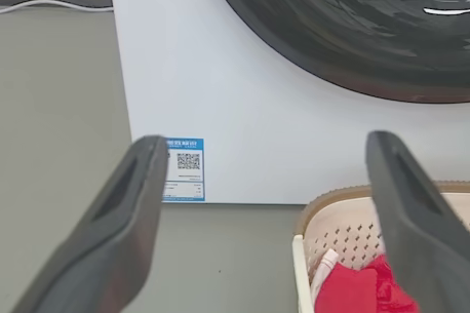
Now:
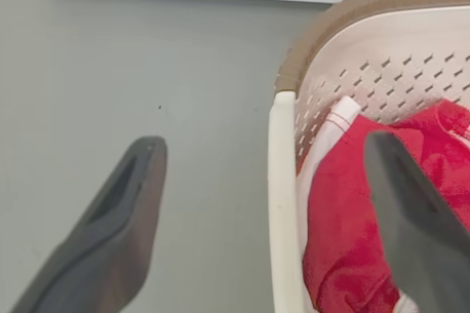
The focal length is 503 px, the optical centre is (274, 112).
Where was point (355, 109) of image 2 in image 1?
[336, 256]
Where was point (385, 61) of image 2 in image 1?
[348, 227]
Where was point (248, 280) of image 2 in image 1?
out of view
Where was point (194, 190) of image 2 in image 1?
out of view
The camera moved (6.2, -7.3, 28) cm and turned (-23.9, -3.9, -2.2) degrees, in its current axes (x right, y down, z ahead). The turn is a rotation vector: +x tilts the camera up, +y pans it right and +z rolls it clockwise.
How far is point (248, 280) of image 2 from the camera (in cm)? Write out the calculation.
Match in image 1: out of view, so can't triangulate
Depth ~ 34.1 cm
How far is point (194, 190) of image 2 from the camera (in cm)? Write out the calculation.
Match in image 1: out of view, so can't triangulate
Depth ~ 36.6 cm
